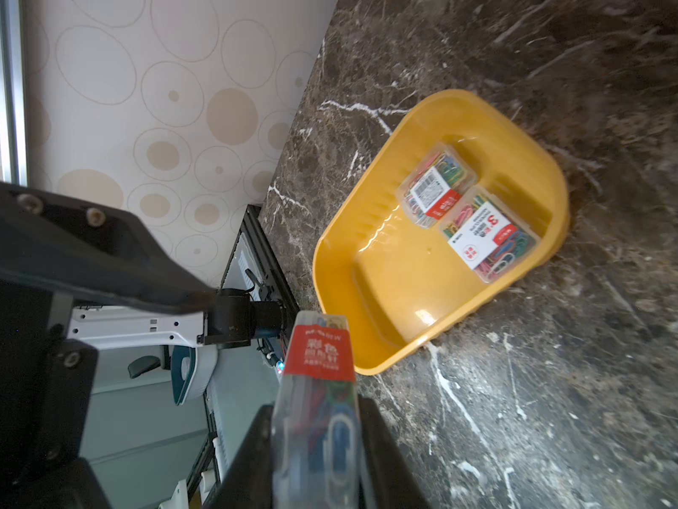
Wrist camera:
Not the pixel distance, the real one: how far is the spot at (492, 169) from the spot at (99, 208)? 294 millimetres
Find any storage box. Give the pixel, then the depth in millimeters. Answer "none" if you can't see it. (395, 272), 343 millimetres
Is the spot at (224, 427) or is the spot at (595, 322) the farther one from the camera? The spot at (224, 427)
